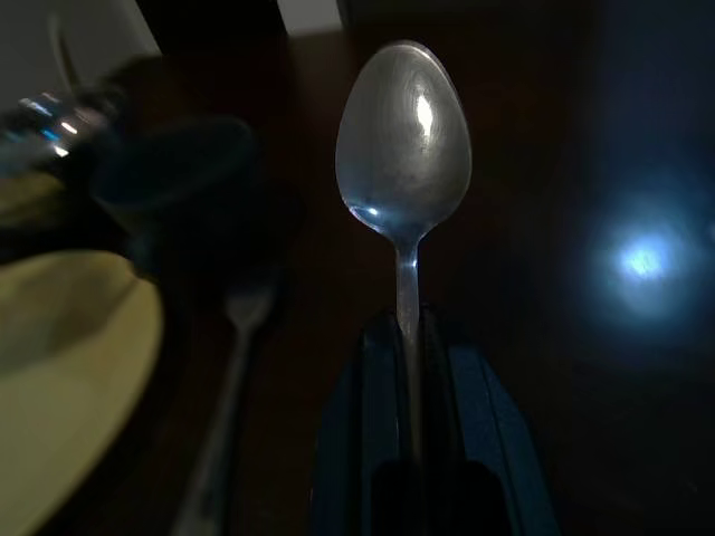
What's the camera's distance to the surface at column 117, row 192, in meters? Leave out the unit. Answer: 0.256
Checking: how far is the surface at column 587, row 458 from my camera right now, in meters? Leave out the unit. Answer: 0.154
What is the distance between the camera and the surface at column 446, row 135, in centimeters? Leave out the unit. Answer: 11.9
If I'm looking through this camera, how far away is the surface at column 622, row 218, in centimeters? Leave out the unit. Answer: 24.5
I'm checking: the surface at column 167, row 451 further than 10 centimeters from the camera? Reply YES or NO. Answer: YES
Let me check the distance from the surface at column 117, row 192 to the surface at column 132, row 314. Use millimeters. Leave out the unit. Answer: 70
